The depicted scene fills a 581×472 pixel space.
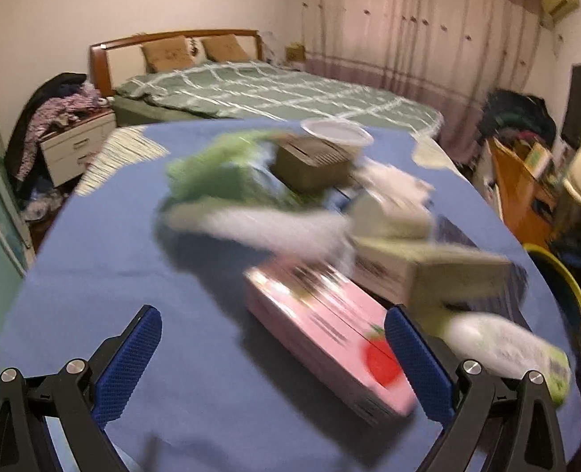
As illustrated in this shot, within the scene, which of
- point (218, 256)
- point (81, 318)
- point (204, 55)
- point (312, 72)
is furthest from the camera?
point (312, 72)

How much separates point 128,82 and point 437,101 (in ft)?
9.73

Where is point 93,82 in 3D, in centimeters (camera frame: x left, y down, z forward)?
(152.7, -122.8, 147.9)

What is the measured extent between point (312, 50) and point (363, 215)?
3.56 m

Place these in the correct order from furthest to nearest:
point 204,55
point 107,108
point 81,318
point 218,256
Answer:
point 204,55 > point 107,108 > point 218,256 > point 81,318

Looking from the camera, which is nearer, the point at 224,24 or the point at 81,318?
the point at 81,318

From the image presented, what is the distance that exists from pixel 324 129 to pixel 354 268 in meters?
0.27

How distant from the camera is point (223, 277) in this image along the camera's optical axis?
211 millimetres

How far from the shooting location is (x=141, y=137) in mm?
381

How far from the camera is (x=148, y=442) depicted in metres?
0.11

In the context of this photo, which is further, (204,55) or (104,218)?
(204,55)

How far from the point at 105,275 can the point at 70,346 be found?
0.07 metres

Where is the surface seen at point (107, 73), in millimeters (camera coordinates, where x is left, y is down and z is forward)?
(1411, -1292, 1500)

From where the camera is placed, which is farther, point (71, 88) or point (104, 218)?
point (71, 88)

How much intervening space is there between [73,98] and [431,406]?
2.12m

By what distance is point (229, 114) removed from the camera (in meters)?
1.11

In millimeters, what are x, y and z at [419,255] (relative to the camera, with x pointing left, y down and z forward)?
(-74, 11, 145)

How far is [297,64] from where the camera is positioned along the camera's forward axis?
3.10 m

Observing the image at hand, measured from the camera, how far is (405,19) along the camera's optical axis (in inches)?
82.06

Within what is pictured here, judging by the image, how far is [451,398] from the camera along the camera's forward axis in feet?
0.19

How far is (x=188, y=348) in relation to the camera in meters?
0.16

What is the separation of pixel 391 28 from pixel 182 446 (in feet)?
11.29

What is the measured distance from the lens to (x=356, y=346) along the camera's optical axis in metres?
0.14
